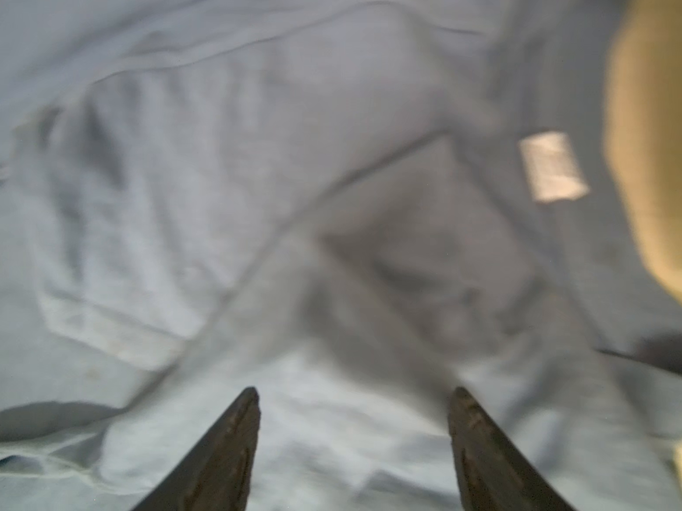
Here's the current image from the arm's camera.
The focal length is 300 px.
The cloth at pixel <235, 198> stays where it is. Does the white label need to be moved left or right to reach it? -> Left.
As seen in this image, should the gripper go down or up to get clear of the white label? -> Down.
